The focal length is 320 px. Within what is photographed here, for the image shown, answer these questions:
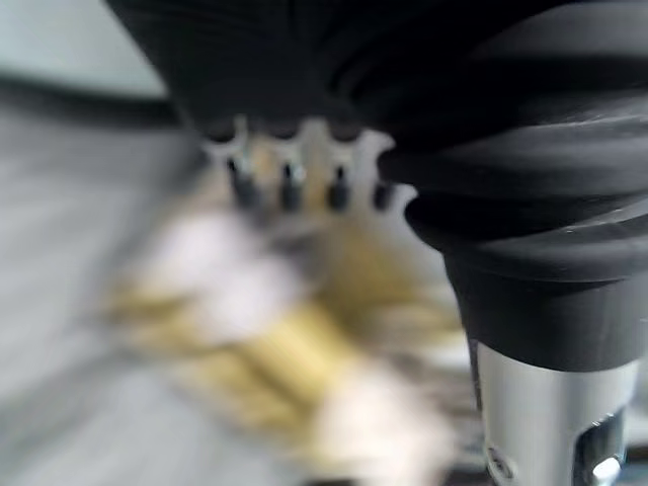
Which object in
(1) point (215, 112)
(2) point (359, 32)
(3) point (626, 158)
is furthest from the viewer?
(1) point (215, 112)

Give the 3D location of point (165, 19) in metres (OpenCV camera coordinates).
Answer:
(-0.056, -0.082, 0.108)

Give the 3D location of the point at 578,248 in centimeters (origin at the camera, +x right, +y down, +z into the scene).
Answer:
(5.4, -0.3, 7.0)

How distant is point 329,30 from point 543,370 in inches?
4.67

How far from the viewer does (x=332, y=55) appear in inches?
4.01

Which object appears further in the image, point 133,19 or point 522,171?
point 133,19

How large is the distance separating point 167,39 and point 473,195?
12.2 centimetres

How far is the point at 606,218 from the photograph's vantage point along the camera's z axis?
6.9cm

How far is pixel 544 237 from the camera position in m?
0.072

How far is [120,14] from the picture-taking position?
0.111 m

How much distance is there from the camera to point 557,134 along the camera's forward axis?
6.3 centimetres

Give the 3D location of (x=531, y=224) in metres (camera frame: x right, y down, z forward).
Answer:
(0.046, -0.008, 0.073)

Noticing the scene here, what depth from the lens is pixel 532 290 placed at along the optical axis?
8.3 centimetres

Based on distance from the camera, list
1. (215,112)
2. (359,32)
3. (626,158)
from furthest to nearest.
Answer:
(215,112) > (359,32) > (626,158)

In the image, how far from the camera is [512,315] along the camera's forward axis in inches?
3.55

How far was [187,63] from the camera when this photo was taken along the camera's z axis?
12.5 centimetres

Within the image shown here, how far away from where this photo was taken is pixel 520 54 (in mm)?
75

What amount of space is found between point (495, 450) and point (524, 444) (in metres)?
0.025

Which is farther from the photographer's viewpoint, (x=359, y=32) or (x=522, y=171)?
(x=359, y=32)

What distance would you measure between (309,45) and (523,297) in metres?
0.102

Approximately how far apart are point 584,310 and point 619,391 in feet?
0.110
